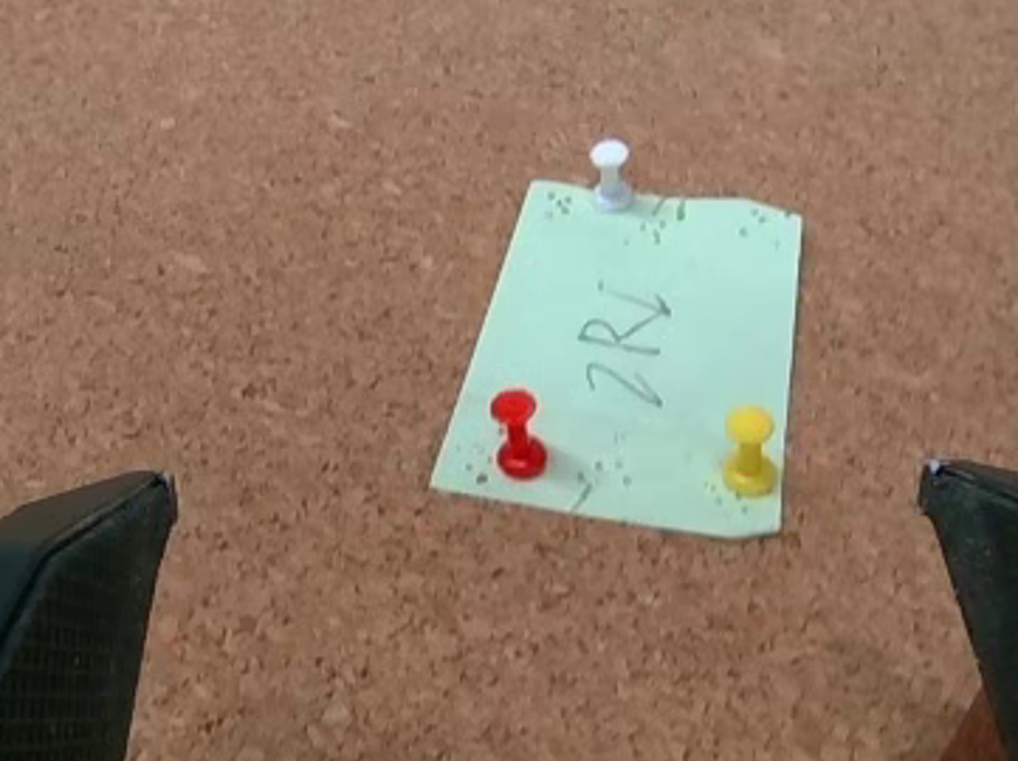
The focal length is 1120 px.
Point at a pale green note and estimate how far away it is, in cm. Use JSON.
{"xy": [644, 317], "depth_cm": 18.7}
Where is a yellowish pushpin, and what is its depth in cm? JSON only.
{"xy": [751, 474], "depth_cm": 16.1}
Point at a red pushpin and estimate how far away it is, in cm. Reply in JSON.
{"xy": [520, 458], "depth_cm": 16.5}
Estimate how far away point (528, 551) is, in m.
0.156
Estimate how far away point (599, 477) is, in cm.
16.5
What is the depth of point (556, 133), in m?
0.224
